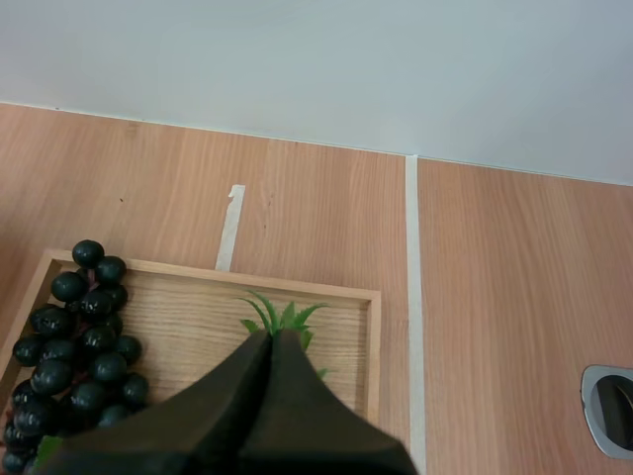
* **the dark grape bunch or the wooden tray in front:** dark grape bunch
